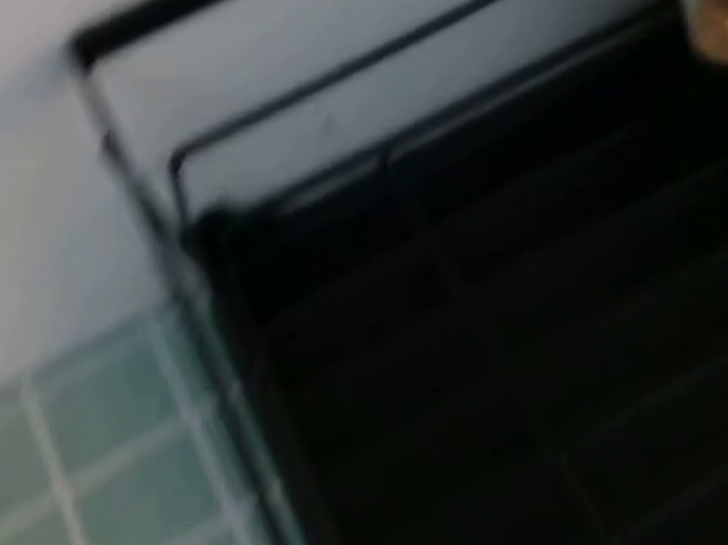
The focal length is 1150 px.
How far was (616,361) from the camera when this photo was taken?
39.5 cm

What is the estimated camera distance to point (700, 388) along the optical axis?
0.382 metres

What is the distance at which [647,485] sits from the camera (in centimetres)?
36.8

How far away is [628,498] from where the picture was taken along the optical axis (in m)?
0.367

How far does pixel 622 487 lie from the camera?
36.9 cm

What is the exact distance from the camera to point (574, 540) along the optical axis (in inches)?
14.31

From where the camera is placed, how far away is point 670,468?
369 mm

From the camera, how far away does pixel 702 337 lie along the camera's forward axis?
0.393 m
